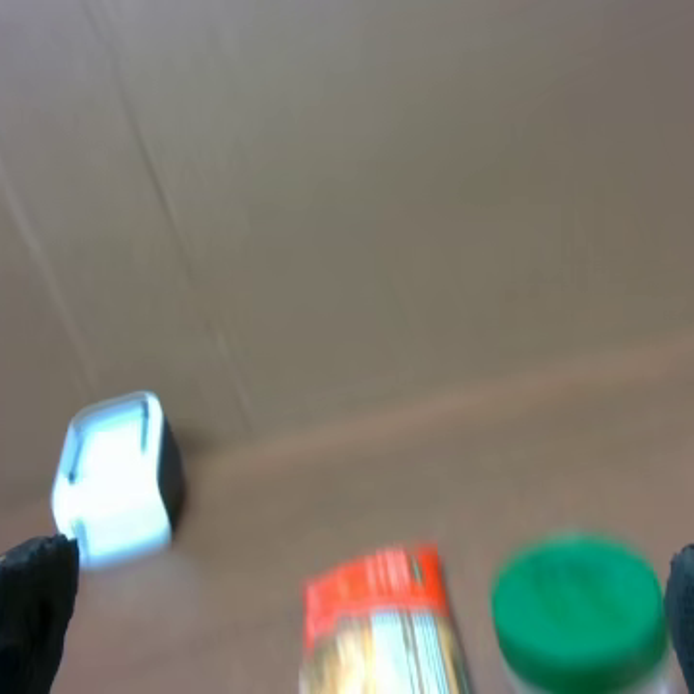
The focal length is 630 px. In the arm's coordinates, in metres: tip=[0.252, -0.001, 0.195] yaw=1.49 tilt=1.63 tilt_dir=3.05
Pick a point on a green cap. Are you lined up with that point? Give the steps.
Green cap: at (579, 619)
Where the gripper would land if lowered vertically: below the picture
Error right in the picture: about 0.042 m
Error up in the picture: about 0.102 m
Picture right, in the arm's axes = (cos(yaw), sin(yaw)) = (cos(1.49), sin(1.49)) = (0.081, 0.997)
Picture up, in the arm's axes = (-sin(yaw), cos(yaw)) = (-0.997, 0.081)
Move = error right * picture right + error up * picture up = 0.042 * (0.081, 0.997) + 0.102 * (-0.997, 0.081) = (-0.098, 0.050) m
Target = tip + move = (0.252, -0.001) + (-0.098, 0.050) = (0.154, 0.049) m
Distance to move = sqrt((-0.098)^2 + 0.050^2) = 0.110 m
Lined up (within 0.02 m)? 0.110 >= 0.02, so no
